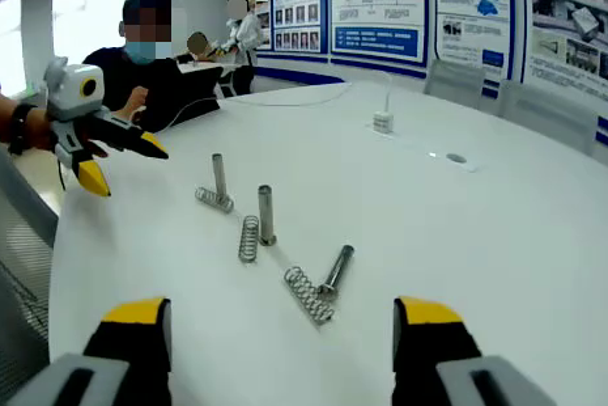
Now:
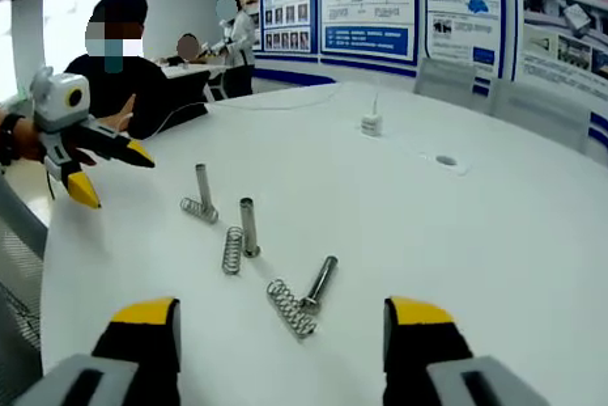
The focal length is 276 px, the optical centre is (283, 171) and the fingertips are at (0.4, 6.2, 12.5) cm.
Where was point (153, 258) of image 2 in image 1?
[166, 246]
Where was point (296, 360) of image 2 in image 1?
[310, 349]
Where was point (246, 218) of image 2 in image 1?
[264, 206]
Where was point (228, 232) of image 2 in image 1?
[244, 221]
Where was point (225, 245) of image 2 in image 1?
[241, 234]
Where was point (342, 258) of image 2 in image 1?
[358, 246]
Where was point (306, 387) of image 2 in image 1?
[322, 375]
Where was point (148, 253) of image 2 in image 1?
[161, 242]
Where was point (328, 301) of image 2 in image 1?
[345, 289]
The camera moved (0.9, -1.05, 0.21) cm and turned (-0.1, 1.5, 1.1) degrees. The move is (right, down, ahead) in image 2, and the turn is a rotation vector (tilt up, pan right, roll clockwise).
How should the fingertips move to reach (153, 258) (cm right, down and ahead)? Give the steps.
Same point in image 1: (166, 246)
Lens distortion: too large to triangulate
Depth ≈ 23.8 cm
Right of the camera ≈ -12.6 cm
Down from the camera ≈ 8.4 cm
From the fingertips = (right, down, depth) - fingertips = (-12.6, 8.4, 23.8) - (0.4, 6.2, 12.5) = (-13.0, 2.2, 11.3) cm
Between the fingers? no
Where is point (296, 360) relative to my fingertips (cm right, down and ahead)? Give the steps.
Same point in image 1: (310, 349)
Lens distortion: too large to triangulate
Depth ≈ 15.2 cm
Right of the camera ≈ 0.8 cm
Down from the camera ≈ 12.5 cm
From the fingertips = (right, down, depth) - fingertips = (0.8, 12.5, 15.2) - (0.4, 6.2, 12.5) = (0.4, 6.3, 2.7) cm
Between the fingers? no
